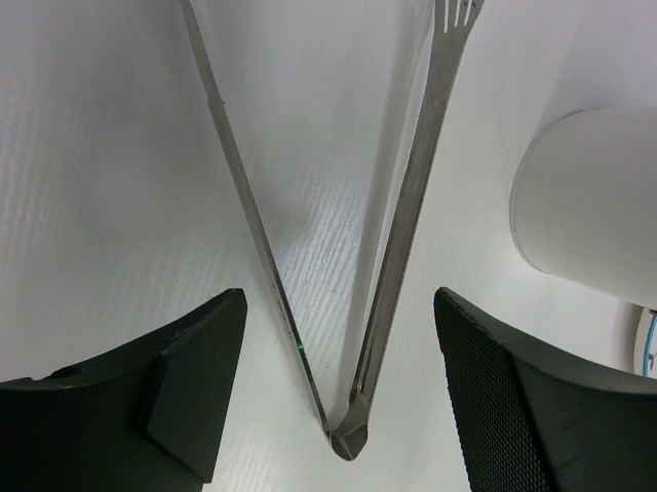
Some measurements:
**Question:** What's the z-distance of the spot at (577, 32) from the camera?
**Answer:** 223 millimetres.

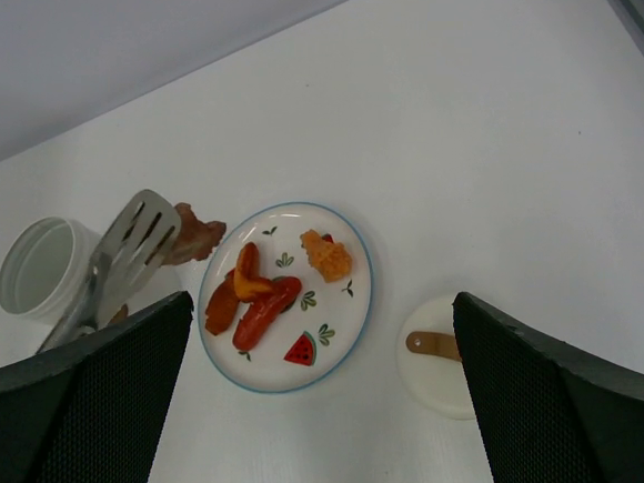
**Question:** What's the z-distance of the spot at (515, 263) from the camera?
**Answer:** 392 millimetres.

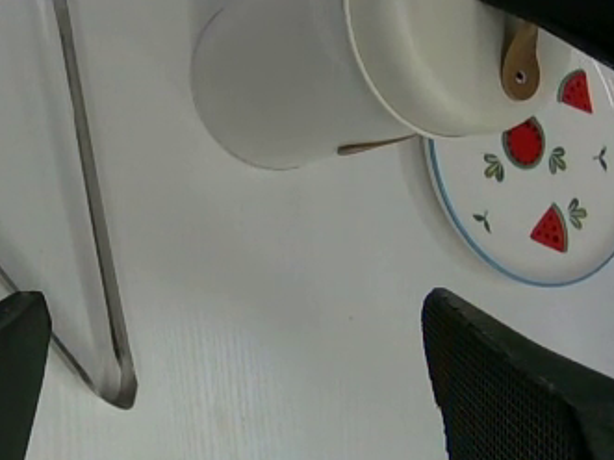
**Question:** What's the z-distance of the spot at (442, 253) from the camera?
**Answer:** 494 millimetres.

